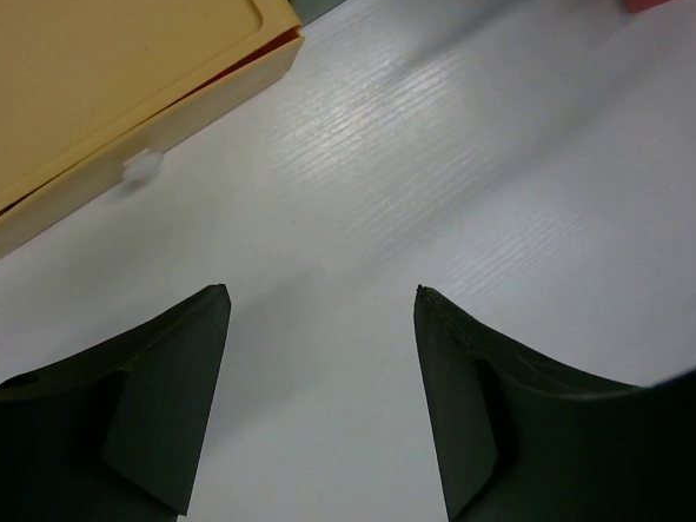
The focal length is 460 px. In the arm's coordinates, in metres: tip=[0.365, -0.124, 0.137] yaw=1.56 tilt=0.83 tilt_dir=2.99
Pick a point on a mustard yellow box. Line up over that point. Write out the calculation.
Mustard yellow box: pixel (95, 61)
Spot straight below the gripper: (293, 260)
Offset right in the picture ≈ -0.081 m
Offset up in the picture ≈ 0.087 m
Picture right, in the arm's axes = (cos(yaw), sin(yaw)) = (cos(1.56), sin(1.56)) = (0.011, 1.000)
Picture up, in the arm's axes = (-sin(yaw), cos(yaw)) = (-1.000, 0.011)
Move = offset right × picture right + offset up × picture up = -0.081 × (0.011, 1.000) + 0.087 × (-1.000, 0.011) = (-0.088, -0.080) m
Target = tip + move = (0.365, -0.124) + (-0.088, -0.080) = (0.277, -0.204) m
Length of the move = √((-0.088)² + (-0.080)²) = 0.119 m
Lined up before moving (within 0.02 m)? 0.119 ≥ 0.02, so no
